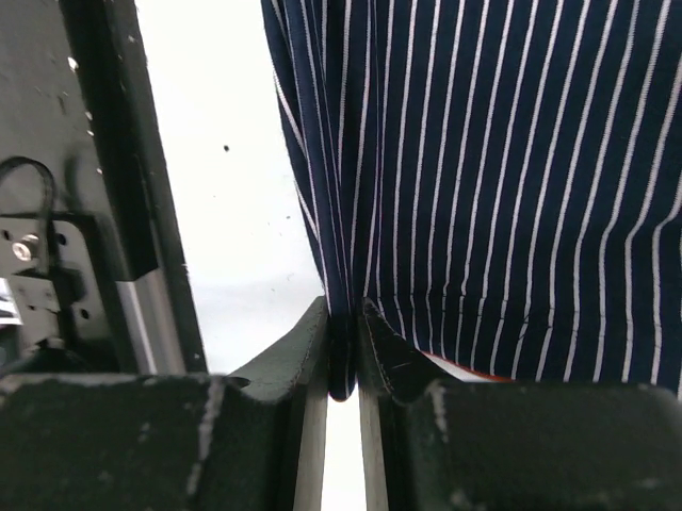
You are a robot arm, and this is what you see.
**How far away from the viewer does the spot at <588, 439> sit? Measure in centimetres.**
3.1

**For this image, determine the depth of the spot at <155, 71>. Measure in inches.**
6.4

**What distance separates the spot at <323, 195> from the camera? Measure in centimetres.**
13.6

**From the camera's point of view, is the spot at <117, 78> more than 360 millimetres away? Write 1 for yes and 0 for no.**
0

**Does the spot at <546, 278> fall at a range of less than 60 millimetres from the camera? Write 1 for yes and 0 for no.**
0

